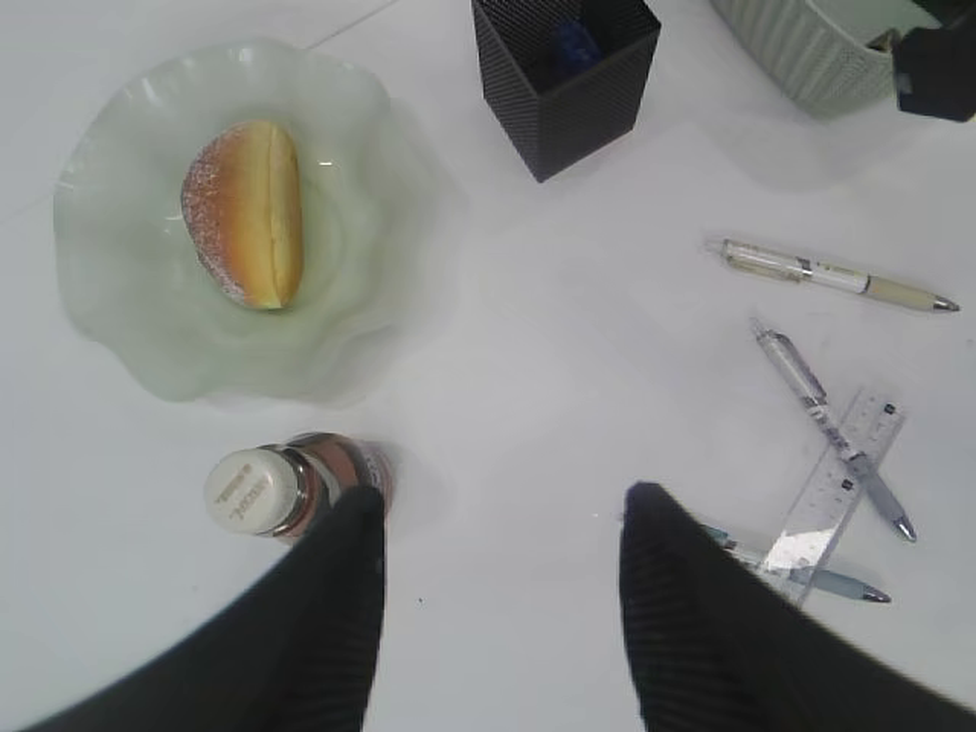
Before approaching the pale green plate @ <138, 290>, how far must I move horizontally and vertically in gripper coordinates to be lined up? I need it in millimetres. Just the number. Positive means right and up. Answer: (-214, -61)
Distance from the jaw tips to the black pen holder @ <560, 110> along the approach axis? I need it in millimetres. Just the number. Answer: 304
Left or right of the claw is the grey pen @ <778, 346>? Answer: right
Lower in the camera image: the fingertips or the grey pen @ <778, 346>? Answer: the fingertips
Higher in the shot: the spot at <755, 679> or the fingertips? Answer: the fingertips
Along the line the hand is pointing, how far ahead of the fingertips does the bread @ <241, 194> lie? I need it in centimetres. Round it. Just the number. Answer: 32
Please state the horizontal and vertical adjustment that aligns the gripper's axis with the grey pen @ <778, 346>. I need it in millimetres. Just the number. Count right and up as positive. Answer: (163, -87)
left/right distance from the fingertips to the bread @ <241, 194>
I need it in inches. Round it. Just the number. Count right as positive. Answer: -6
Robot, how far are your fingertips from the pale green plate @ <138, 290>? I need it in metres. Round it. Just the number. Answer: 0.40
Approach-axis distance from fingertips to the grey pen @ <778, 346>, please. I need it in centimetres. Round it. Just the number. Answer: 31
